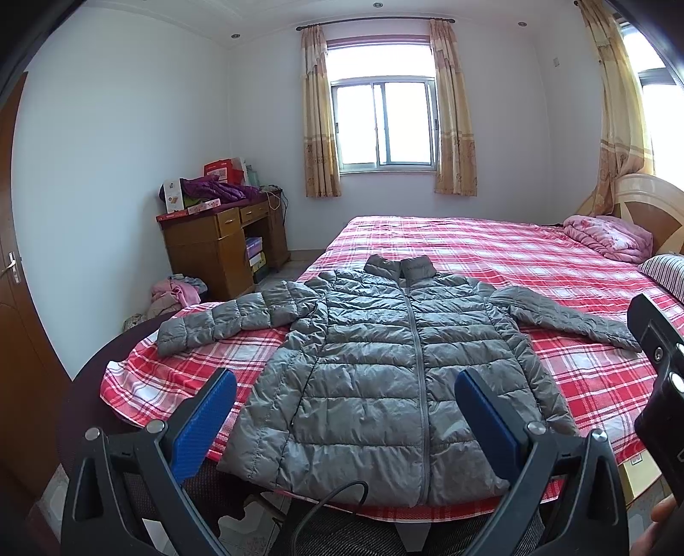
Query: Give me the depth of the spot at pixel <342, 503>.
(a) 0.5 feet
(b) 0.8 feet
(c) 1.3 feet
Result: b
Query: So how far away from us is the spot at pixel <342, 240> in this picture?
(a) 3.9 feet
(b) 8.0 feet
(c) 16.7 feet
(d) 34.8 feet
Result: a
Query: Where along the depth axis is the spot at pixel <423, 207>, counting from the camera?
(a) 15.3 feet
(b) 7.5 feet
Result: b
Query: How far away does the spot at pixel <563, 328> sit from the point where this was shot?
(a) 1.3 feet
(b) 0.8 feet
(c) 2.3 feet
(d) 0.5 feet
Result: a
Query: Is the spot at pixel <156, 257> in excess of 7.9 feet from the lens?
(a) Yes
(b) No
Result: b
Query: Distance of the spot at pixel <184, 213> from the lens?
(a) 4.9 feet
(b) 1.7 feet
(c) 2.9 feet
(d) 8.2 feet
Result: a
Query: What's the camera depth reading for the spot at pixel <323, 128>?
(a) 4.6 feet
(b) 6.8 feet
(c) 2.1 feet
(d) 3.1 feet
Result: b
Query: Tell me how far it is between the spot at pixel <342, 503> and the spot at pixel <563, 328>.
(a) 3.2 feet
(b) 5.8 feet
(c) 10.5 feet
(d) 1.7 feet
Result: d
